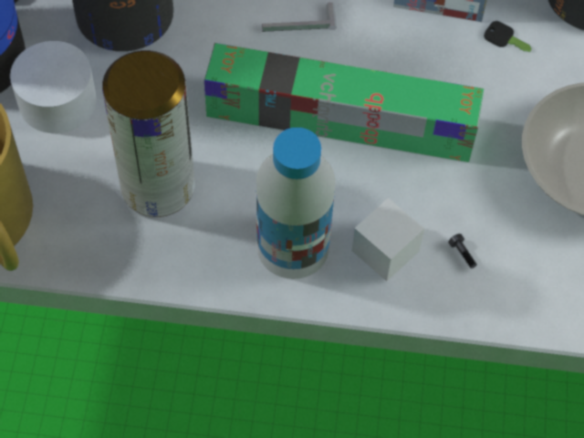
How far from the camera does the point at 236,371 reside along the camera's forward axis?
5.650ft

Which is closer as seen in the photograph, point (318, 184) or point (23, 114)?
point (318, 184)

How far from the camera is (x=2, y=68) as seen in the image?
96.5 centimetres

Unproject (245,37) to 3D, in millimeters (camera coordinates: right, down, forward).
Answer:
(-36, -140, 1013)

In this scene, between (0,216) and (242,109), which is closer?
(0,216)

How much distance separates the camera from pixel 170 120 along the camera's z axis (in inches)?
32.79

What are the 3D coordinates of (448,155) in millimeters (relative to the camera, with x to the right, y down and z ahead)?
(114, -46, 958)

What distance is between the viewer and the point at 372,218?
35.40 inches

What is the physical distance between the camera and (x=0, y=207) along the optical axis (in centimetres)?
87.3

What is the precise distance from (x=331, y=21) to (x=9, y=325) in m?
0.888

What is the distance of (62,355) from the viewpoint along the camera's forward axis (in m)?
1.729

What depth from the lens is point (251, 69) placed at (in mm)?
940

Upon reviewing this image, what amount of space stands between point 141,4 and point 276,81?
116mm

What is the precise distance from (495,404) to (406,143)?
0.827m

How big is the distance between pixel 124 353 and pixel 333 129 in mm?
849

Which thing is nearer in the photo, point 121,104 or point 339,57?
point 121,104

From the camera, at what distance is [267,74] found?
938 mm
